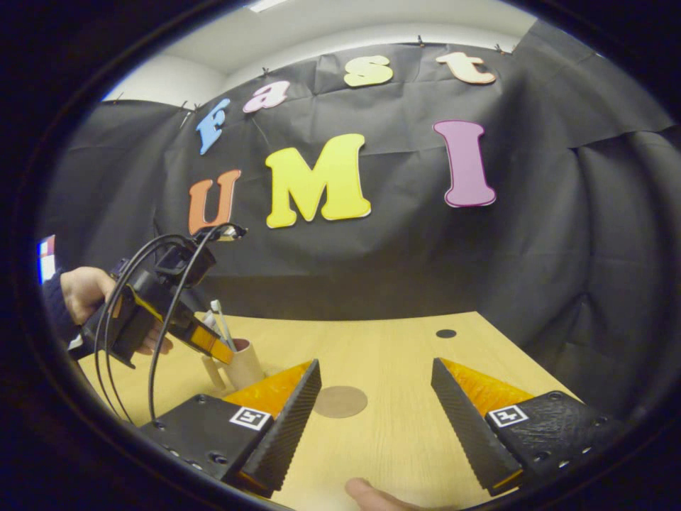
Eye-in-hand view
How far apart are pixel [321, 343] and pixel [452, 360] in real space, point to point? about 33.5 centimeters
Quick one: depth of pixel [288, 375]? about 11.9 centimeters
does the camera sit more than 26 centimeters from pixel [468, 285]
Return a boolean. true
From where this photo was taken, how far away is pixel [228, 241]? about 80.1 centimeters
